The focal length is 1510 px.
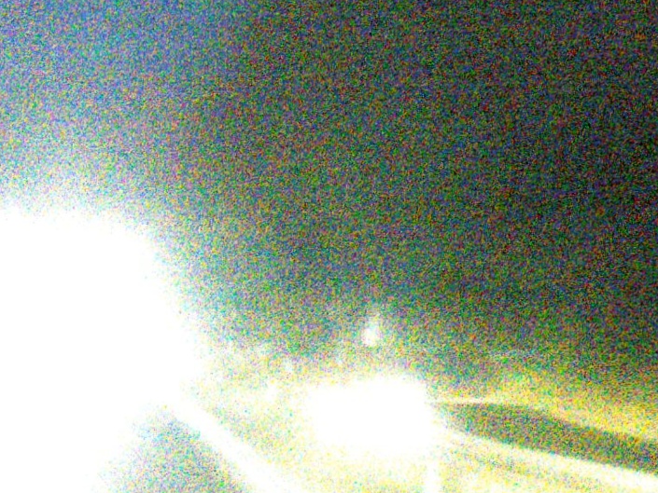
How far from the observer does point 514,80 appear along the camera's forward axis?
2682 cm

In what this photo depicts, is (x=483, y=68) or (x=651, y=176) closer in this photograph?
(x=651, y=176)

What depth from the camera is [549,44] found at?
2441 cm

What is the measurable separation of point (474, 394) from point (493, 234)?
959cm

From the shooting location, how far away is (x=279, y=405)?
2514cm

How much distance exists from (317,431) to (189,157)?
48382 millimetres

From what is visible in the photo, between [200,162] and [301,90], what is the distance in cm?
2539

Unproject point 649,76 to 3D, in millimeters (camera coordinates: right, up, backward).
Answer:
(3925, 1990, -19417)

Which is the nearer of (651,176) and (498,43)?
(651,176)

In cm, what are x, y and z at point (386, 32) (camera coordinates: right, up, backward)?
(117, 426, -3202)

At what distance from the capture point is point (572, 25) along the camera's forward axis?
74.6ft

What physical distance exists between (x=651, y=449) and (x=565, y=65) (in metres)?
12.9

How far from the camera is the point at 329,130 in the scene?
143 feet

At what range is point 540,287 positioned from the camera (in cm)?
1977

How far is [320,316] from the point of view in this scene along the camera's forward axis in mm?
23261

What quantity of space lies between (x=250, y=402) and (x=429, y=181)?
7.52 m

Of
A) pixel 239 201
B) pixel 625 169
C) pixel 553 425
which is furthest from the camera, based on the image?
pixel 239 201

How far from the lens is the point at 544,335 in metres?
17.9

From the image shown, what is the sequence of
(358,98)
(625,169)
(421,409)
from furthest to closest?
(358,98) → (625,169) → (421,409)

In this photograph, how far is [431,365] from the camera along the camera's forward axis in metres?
17.6

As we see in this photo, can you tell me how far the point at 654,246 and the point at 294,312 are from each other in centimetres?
891

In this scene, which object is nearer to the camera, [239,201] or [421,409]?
[421,409]

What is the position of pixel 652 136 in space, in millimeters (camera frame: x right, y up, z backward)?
(3949, 1281, -19261)
